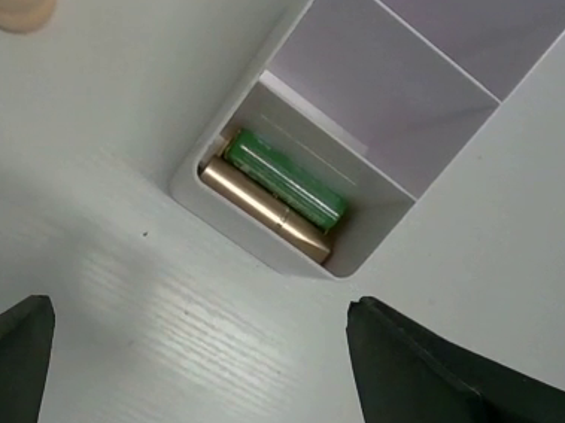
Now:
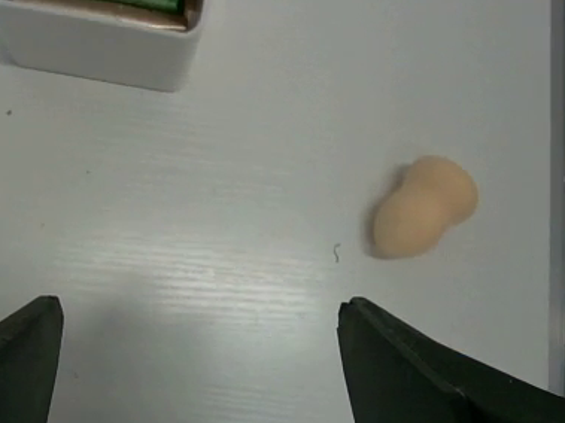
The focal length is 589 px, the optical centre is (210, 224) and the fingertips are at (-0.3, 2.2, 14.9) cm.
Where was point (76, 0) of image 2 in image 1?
[253, 188]
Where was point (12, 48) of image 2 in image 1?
[179, 194]
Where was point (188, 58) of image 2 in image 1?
[320, 279]
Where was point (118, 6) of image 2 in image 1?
[285, 209]
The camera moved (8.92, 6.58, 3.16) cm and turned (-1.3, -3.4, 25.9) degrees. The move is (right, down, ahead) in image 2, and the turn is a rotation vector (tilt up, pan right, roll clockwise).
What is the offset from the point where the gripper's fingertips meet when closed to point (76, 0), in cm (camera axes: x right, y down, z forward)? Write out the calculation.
In image 1: (253, 188)
Lens distortion: small
Without the rotation = (253, 188) rotated by (1.3, 3.4, -25.9) degrees = (264, 152)
Disparity in x = 264 - 76 = 188 px
Pixels from centre = 264 - 210 = 54 px
Depth = (focal length * move right - pixels from centre * move ahead) / disparity = (589 * 8.92 - 54 * 3.16) / 188 = (5253.88 - 170.64) / 188 = 5083.24 / 188 = 27.0 cm
Right of the camera = (x - centre x) * depth / focal length = (76 - 210) * 27.0 / 589 = -6.1 cm
Down from the camera = (y - centre y) * depth / focal length = (0 - 224) * 27.0 / 589 = -10.3 cm
Offset = (right, down, depth) - fingertips = (-6.1, -10.3, 27.0) - (-0.3, 2.2, 14.9) = (-5.8, -12.5, 12.1) cm
Between the fingers? no
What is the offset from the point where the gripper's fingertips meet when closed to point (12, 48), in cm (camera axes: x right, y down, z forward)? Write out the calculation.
In image 1: (179, 194)
Lens distortion: small
Without the rotation = (179, 194) rotated by (1.3, 3.4, -25.9) degrees = (200, 190)
Disparity in x = 200 - 12 = 188 px
Pixels from centre = 200 - 210 = -10 px
Depth = (focal length * move right - pixels from centre * move ahead) / disparity = (589 * 8.92 - (-10) * 3.16) / 188 = (5253.88 - (-31.6)) / 188 = 5285.48 / 188 = 28.1 cm
Right of the camera = (x - centre x) * depth / focal length = (12 - 210) * 28.1 / 589 = -9.4 cm
Down from the camera = (y - centre y) * depth / focal length = (48 - 224) * 28.1 / 589 = -8.4 cm
Offset = (right, down, depth) - fingertips = (-9.4, -8.4, 28.1) - (-0.3, 2.2, 14.9) = (-9.1, -10.6, 13.2) cm
Between the fingers? no
